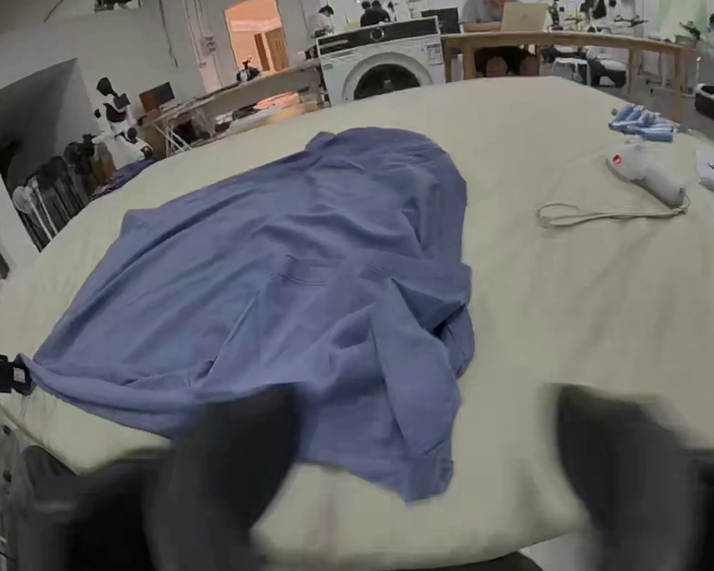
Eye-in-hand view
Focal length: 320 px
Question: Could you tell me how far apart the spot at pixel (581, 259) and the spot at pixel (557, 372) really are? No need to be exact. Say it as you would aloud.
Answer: one hundred ten millimetres

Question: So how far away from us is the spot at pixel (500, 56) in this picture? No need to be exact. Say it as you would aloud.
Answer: one thousand five hundred thirty-one millimetres

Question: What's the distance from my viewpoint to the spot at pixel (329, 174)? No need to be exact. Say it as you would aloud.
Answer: four hundred twenty-eight millimetres

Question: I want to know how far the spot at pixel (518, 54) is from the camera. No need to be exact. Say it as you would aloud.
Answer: one thousand five hundred ten millimetres

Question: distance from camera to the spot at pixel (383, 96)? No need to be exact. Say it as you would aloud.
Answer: nine hundred forty-two millimetres

